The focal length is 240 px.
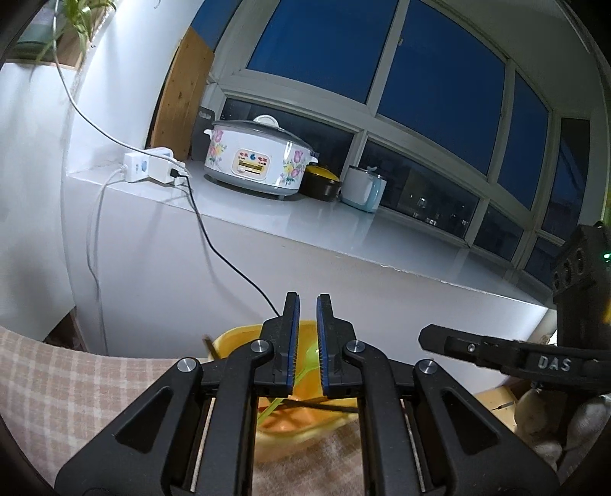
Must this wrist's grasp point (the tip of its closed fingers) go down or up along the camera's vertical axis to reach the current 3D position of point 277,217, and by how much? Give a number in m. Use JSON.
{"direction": "up", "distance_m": 0.076}

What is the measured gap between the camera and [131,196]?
28.6 centimetres

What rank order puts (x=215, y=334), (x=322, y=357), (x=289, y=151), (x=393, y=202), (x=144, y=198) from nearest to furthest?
(x=322, y=357), (x=144, y=198), (x=215, y=334), (x=289, y=151), (x=393, y=202)

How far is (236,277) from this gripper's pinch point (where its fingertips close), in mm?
240

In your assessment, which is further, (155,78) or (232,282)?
(155,78)

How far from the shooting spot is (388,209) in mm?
1130

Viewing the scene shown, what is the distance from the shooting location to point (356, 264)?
1.133 ft

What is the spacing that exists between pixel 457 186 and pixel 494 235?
0.516 meters

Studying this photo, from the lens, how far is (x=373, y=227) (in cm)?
62.6

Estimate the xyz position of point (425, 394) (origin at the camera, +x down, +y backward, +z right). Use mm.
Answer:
(45, -52, 35)

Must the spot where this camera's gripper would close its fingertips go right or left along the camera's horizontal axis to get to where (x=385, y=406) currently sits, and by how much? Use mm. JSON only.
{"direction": "right", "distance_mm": 22}

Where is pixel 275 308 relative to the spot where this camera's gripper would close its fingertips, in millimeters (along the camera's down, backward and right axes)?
(71, -226, -47)

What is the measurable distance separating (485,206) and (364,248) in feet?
4.219

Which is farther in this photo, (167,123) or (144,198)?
(167,123)

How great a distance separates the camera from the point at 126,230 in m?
0.303

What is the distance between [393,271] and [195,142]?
2.995ft

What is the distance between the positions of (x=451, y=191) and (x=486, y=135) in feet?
1.577

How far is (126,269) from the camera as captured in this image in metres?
0.327

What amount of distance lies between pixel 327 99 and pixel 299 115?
0.149 metres

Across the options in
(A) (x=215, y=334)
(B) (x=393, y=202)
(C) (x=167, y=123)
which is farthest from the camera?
(B) (x=393, y=202)

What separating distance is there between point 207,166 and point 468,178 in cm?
132.7

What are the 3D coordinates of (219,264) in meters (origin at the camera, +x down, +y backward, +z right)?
(0.035, -0.335, -0.130)

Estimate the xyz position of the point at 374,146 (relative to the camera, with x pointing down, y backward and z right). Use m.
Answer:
(-0.454, -1.029, 0.324)

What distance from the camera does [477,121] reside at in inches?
38.97

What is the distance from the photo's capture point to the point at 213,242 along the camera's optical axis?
0.318 metres

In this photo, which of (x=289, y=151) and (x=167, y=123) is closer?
(x=289, y=151)

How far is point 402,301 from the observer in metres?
0.377
